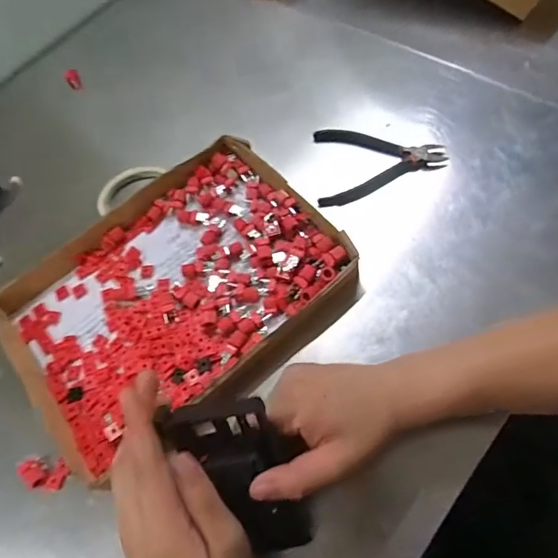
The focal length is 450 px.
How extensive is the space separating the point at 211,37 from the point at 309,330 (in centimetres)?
64.8

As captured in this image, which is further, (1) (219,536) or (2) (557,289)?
(2) (557,289)

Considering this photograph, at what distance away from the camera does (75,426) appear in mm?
418

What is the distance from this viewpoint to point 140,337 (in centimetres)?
44.9

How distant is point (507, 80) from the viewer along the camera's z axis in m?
0.571

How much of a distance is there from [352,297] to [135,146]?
2.039 feet

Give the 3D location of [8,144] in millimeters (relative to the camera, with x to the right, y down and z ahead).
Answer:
(-451, -225, 745)

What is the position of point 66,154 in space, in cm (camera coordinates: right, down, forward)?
(-38.5, -22.7, 81.1)

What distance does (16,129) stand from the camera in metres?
0.748

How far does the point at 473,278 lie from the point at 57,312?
0.427 metres

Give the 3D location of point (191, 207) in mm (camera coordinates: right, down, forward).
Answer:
(-98, -81, 501)

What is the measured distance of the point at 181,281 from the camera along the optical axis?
482 mm

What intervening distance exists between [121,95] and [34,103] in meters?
0.148

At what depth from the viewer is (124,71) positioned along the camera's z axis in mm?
812

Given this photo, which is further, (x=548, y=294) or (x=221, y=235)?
(x=221, y=235)

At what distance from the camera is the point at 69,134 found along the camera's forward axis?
80.4 cm

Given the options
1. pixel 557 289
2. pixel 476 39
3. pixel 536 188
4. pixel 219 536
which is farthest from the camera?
pixel 476 39

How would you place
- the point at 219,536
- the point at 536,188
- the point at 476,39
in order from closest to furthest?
the point at 219,536
the point at 536,188
the point at 476,39

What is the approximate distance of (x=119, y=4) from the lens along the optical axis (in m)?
0.760

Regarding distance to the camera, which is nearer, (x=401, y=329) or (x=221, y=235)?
(x=401, y=329)

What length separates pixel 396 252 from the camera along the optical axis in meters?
0.475

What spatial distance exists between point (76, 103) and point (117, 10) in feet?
0.569

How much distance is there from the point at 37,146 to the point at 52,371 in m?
0.502
